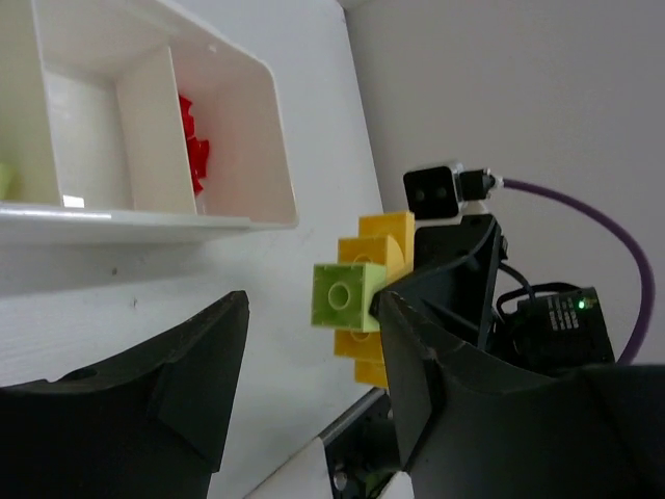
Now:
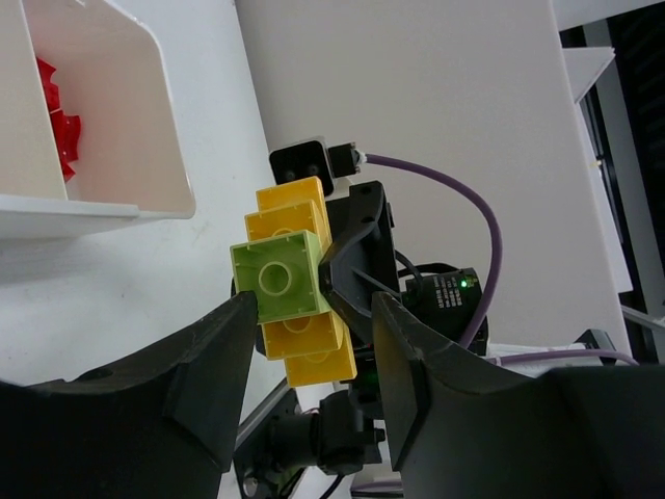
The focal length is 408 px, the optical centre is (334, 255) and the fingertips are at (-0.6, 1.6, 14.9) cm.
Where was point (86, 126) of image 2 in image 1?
[213, 148]
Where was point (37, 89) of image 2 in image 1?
[178, 121]
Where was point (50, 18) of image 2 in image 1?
[190, 62]
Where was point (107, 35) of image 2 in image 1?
[232, 73]
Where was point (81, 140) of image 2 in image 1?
[209, 161]
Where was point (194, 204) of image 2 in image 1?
[297, 217]
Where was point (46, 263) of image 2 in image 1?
[178, 264]
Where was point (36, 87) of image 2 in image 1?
[177, 119]
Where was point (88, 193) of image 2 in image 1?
[213, 207]
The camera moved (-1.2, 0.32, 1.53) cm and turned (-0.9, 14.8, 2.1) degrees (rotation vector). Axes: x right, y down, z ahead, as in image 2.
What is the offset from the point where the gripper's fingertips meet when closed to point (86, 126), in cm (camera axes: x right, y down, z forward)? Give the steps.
Match in image 1: (213, 148)
Lens distortion: small
Corrected for the turn = (213, 148) rotated by (0.9, -14.8, -2.1) degrees = (80, 135)
Parallax in y = 135 - 126 = 9 px, too small to triangulate
Estimated depth ~ 30.3 cm
Right of the camera ~ -18.7 cm
Down from the camera ~ -9.7 cm
Offset = (right, down, depth) - fingertips = (-18.7, -9.7, 30.3) - (-0.6, 1.6, 14.9) = (-18.1, -11.3, 15.4) cm
Between the fingers? no
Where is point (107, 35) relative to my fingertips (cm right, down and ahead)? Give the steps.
Match in image 1: (232, 73)
Lens distortion: small
Corrected for the turn = (232, 73) rotated by (0.9, -14.8, -2.1) degrees = (100, 51)
Parallax in y = 51 - 35 = 16 px
Pixels from centre = 51 - 255 = -204 px
Depth = (focal length * move down - pixels from centre * move ahead) / parallax = (408 * 0.32 - (-204) * 1.53) / 16 = (130.56 - (-312.12)) / 16 = 442.68 / 16 = 27.7 cm
Right of the camera ~ -15.7 cm
Down from the camera ~ -15.1 cm
Offset = (right, down, depth) - fingertips = (-15.7, -15.1, 27.7) - (-0.6, 1.6, 14.9) = (-15.1, -16.7, 12.8) cm
Between the fingers? no
